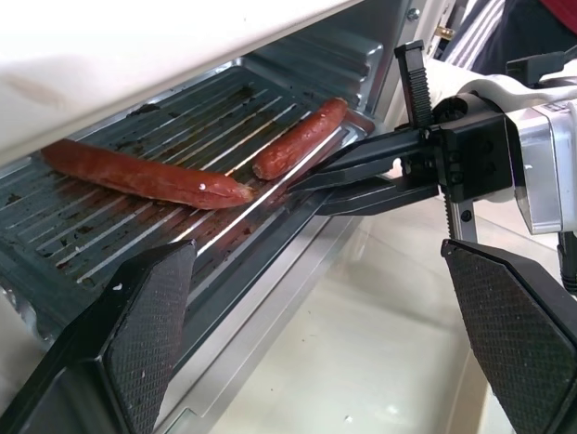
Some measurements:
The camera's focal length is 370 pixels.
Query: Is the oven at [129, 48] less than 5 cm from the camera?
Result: no
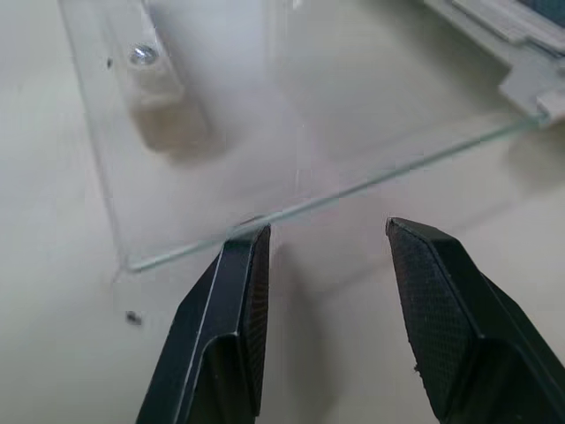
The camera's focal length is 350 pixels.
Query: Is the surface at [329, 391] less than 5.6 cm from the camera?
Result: no
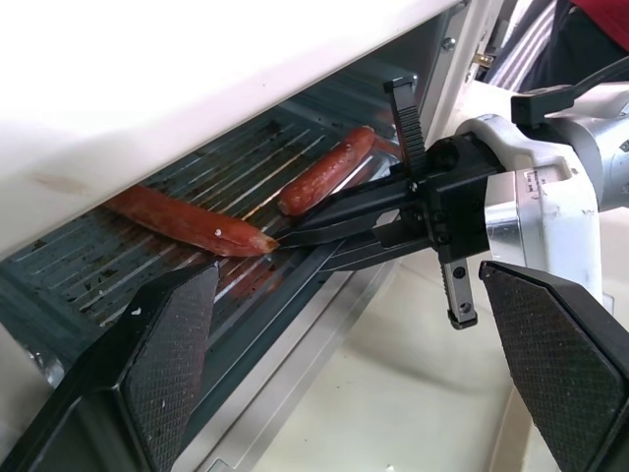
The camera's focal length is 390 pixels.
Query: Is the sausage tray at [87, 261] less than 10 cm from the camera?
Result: no
